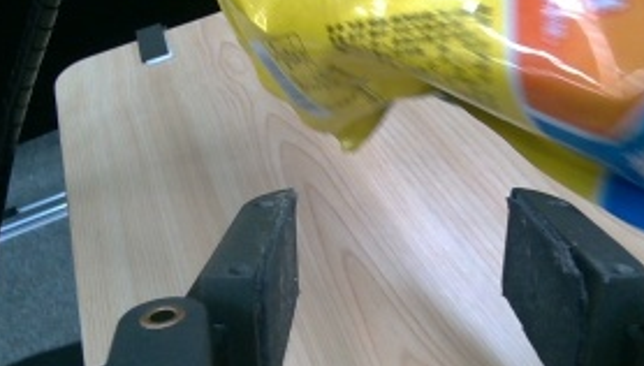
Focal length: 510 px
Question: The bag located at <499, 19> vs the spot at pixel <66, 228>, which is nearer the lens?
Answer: bag located at <499, 19>

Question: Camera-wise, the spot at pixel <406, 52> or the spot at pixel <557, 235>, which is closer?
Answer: spot at pixel <557, 235>

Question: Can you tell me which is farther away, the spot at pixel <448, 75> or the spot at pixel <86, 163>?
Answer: spot at pixel <86, 163>

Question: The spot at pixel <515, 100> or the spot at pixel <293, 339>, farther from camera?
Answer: spot at pixel <293, 339>

